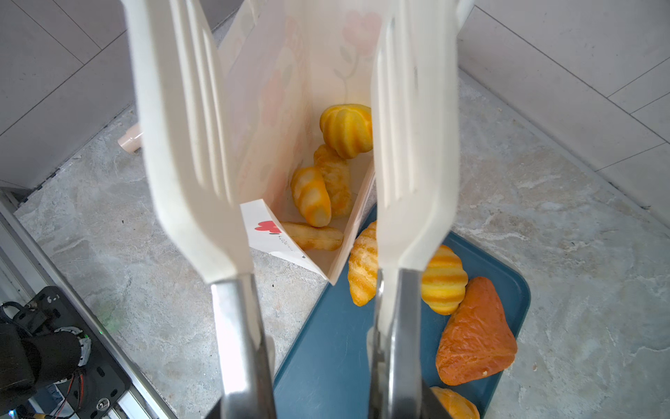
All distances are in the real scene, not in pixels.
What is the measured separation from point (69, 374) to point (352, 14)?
540 millimetres

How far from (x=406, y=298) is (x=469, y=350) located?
32.8 cm

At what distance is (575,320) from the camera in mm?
359

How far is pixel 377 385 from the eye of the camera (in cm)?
6.4

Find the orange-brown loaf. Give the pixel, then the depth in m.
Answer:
(475, 334), 0.310 m

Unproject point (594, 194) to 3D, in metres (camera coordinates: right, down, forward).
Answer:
(0.454, -0.051, 0.393)

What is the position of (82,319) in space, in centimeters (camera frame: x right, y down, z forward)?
(-37.1, 13.3, 36.2)

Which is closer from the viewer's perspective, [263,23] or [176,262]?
[263,23]

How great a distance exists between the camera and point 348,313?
35.6 centimetres

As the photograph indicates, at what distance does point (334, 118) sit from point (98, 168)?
0.419 m

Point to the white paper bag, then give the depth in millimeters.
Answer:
(275,108), 229 millimeters

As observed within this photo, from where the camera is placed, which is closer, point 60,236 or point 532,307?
point 532,307

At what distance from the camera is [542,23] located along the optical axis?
1.119ft

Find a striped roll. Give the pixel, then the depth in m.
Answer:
(444, 279), 0.318 m

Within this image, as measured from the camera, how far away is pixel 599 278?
1.211 feet

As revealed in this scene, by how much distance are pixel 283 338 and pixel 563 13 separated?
22.68 inches

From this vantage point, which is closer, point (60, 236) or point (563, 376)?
point (563, 376)

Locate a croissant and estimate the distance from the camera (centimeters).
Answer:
(362, 264), 33.1 centimeters

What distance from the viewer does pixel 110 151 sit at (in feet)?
1.366

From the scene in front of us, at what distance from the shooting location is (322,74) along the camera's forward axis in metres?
0.277

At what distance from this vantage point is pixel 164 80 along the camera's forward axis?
0.150 feet
